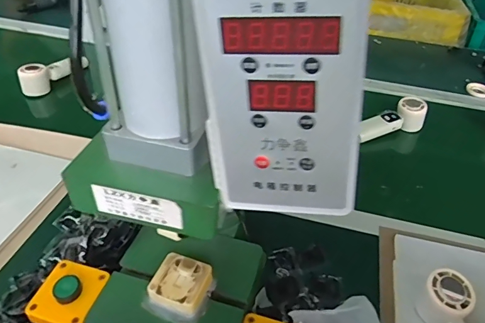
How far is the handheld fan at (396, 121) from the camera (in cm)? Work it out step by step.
Endpoints: (360, 124), (427, 111)
Physical size ≈ 14.3 cm
Apparent size = √((427 - 360)² + (124 - 111)²) = 68 px
Focal length ≈ 390 px
Distance from the camera = focal length · physical size / apparent size = 390 · 14.3 / 68 = 82.0 cm
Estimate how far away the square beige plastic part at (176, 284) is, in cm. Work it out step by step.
Endpoints: (154, 274), (208, 294)
Physical size ≈ 6.6 cm
Apparent size = √((208 - 154)² + (294 - 274)²) = 58 px
Distance from the camera = focal length · physical size / apparent size = 390 · 6.6 / 58 = 44.4 cm
